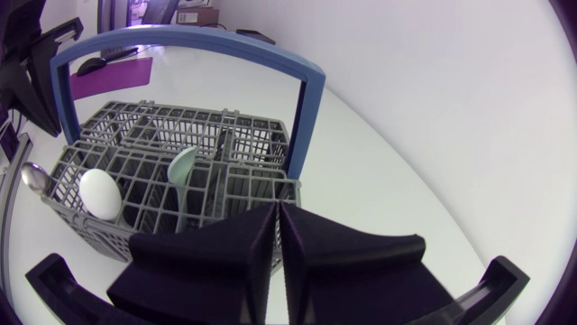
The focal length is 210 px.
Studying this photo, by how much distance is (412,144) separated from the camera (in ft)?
1.474

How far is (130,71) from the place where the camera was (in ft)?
1.551

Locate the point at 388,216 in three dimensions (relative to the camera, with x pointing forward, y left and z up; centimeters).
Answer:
(31.3, -19.0, -11.3)

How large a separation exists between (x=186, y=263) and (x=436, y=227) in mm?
464

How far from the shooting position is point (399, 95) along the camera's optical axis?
0.454 m

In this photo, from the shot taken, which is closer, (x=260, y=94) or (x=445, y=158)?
(x=445, y=158)

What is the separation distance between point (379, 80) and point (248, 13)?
1.013 m

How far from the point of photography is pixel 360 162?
404 millimetres

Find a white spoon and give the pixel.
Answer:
(99, 195)

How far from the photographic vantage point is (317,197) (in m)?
0.311

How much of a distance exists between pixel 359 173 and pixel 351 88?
1.077ft

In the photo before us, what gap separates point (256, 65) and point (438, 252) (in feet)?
2.477

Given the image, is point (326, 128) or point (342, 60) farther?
point (342, 60)

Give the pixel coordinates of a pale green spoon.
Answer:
(181, 170)

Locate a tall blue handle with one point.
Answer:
(180, 38)

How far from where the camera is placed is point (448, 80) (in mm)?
327

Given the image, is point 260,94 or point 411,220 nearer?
point 411,220

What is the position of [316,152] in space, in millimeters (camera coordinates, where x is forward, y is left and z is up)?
(394, -71, 0)

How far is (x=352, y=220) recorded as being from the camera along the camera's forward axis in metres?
0.292

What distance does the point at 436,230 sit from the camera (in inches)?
12.07
